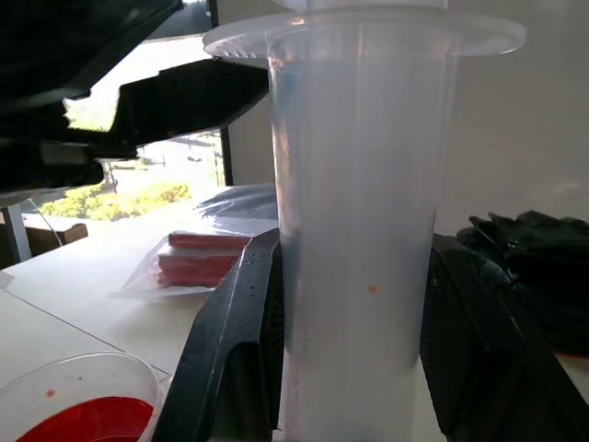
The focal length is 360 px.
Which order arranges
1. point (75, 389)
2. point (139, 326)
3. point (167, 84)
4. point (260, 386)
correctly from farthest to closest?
1. point (139, 326)
2. point (75, 389)
3. point (167, 84)
4. point (260, 386)

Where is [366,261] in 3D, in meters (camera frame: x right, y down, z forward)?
(0.015, 0.008, 0.072)

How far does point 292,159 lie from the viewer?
2.88 inches

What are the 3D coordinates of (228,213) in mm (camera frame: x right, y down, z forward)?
(-93, -11, 558)

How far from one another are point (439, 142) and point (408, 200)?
0.013 metres

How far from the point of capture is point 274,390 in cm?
7.0

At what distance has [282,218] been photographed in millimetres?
80

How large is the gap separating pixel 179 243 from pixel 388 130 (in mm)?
449

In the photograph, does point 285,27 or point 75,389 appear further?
point 75,389

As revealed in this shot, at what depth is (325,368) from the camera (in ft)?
0.266

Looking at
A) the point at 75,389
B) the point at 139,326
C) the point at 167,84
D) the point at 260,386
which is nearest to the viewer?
the point at 260,386

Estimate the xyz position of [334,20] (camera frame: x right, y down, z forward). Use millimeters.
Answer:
(8, -33, 61)

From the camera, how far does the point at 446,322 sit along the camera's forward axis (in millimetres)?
68

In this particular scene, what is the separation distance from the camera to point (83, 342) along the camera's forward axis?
39.4cm

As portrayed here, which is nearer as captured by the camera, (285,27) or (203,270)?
(285,27)

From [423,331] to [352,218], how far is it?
33 mm

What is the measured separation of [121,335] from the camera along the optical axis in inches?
15.76

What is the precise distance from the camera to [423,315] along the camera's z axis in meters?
0.081

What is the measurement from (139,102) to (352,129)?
0.108 m

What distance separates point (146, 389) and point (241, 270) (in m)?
0.179

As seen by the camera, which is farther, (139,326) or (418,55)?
(139,326)

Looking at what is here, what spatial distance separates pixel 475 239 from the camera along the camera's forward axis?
391 mm

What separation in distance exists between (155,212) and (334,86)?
767 mm
